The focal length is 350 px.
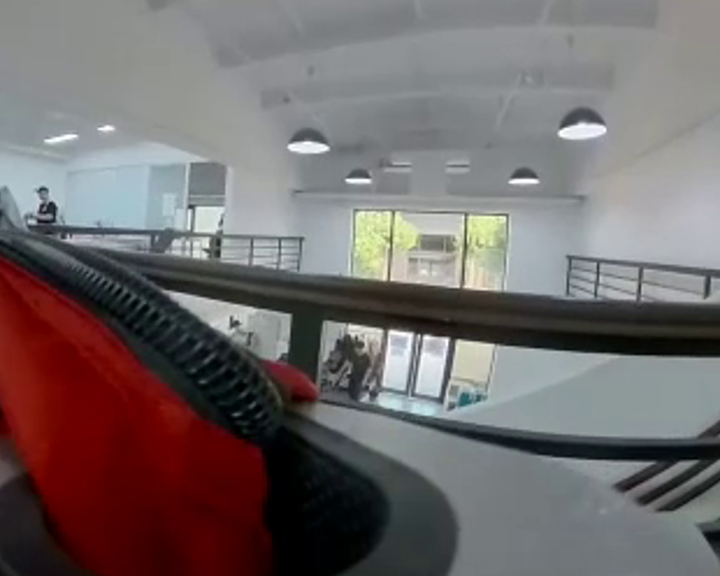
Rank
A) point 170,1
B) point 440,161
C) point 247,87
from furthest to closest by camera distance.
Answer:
point 440,161 > point 247,87 > point 170,1

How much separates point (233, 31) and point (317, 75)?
153.8 cm

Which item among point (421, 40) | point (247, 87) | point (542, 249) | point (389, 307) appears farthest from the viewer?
point (542, 249)

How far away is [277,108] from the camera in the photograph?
228.58 inches

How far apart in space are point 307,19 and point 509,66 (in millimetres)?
2862

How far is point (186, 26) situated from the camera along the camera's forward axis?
11.018 feet

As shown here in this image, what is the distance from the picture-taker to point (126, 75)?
277.9cm

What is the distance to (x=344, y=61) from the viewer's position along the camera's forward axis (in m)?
4.483

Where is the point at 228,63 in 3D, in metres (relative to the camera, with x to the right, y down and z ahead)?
(-1.699, -3.256, 4.186)

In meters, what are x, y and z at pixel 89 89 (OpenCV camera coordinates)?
(-2.582, -1.986, 2.404)

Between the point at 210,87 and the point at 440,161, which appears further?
the point at 440,161

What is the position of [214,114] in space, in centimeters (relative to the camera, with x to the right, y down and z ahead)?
(-199.9, -254.8, 442.6)

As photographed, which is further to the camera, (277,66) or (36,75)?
(277,66)

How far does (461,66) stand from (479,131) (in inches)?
76.78

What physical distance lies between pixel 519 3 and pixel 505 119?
255.4 centimetres

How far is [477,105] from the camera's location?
18.218 ft

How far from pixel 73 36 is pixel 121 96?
0.888 metres

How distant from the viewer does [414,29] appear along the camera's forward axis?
3686mm

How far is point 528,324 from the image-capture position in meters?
0.565

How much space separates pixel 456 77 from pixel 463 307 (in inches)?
211.10

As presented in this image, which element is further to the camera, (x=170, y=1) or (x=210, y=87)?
(x=210, y=87)

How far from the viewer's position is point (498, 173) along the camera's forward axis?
6793mm

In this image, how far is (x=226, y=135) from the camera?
483.1cm
